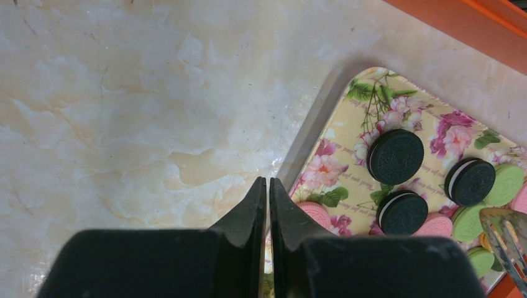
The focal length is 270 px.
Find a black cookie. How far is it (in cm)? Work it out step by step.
Pixel: (469, 182)
Endpoints: (454, 202), (484, 161)
Span in the image = √((484 − 454)² + (202 − 161)²) = 51 px
Physical span ≈ 4.4 cm
Depth = focal length × physical span ÷ span in the image = 270 × 4.4 ÷ 51 = 23.3 cm
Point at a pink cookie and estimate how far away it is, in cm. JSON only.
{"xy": [319, 210], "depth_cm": 21.9}
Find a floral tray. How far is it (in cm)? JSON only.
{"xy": [383, 105], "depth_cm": 20.6}
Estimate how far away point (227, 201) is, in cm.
20.9
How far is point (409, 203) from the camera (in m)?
0.230
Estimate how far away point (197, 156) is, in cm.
19.0
